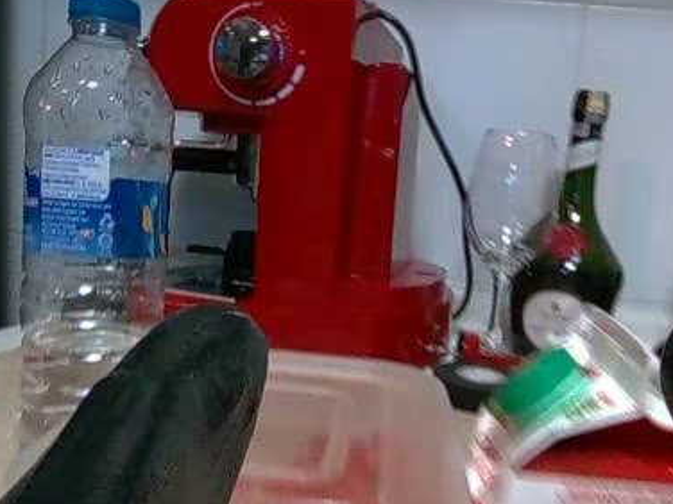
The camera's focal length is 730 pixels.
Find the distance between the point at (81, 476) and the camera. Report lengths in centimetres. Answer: 6.2
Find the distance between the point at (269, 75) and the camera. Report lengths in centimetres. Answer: 54.9
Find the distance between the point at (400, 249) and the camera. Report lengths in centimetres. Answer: 60.5
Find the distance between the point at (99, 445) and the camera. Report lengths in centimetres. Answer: 6.5
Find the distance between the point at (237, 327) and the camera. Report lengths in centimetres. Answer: 9.5
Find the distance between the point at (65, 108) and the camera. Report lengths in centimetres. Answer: 30.9
